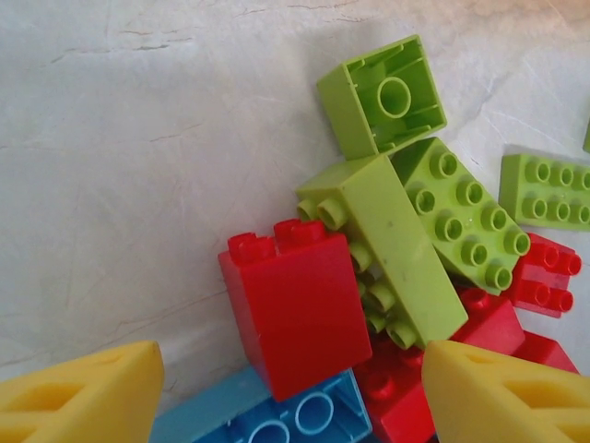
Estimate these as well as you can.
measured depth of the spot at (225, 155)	119 millimeters
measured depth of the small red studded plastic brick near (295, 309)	98 millimeters
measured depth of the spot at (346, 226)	108 millimeters
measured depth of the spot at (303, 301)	98 millimeters
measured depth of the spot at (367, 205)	104 millimeters
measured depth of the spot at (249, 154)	122 millimeters
